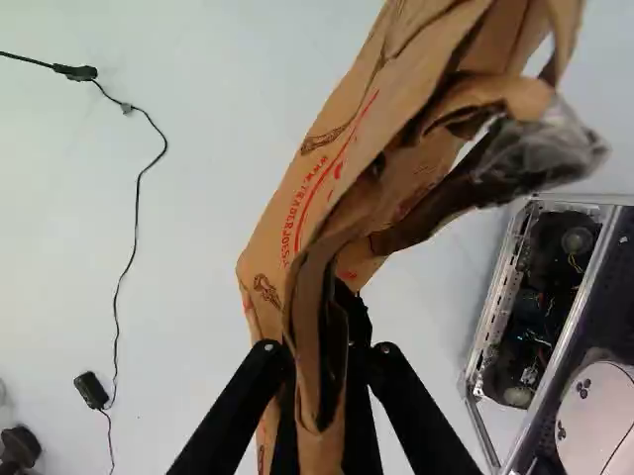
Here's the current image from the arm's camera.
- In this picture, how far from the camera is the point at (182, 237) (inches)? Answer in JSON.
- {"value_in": 32.7}
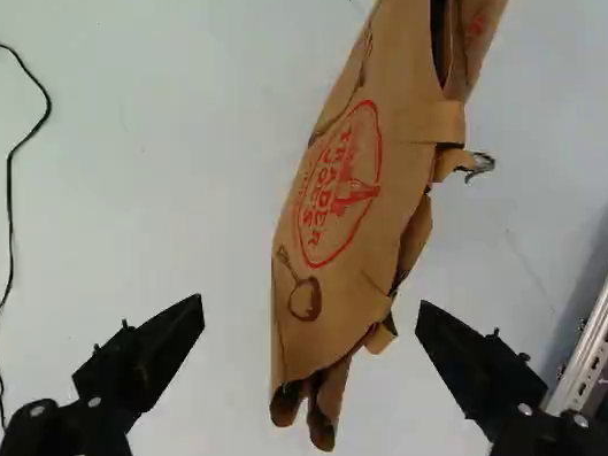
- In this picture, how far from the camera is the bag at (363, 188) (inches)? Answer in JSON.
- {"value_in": 9.4}
